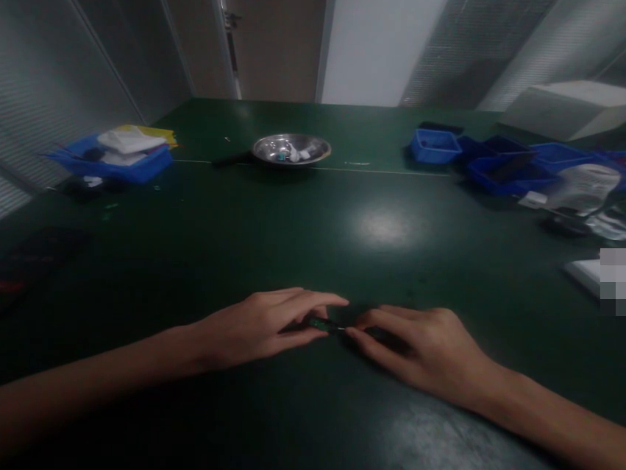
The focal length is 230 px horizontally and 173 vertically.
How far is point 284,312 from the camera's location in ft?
0.75

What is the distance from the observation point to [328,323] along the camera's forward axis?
0.28 metres

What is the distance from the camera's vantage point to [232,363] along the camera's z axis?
0.738 feet

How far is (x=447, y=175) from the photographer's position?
1.920 feet

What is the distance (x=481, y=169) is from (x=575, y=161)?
247 millimetres

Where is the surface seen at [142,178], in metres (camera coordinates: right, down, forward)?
(-0.380, -0.167, 0.463)

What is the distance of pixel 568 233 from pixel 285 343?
0.54m

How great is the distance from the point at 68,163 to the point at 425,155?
82.9 centimetres

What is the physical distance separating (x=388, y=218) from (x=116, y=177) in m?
0.60

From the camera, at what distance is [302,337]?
0.26m

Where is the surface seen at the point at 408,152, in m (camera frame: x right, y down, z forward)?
(0.271, -0.316, 0.647)

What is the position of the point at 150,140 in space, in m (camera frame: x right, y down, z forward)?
(-0.365, -0.280, 0.457)

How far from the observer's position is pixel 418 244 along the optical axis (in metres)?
0.45

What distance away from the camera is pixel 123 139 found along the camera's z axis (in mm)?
441

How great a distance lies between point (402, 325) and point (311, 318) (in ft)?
0.33

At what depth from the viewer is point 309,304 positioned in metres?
0.24

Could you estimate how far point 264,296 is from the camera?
0.25 meters

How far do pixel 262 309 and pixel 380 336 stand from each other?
0.13 metres
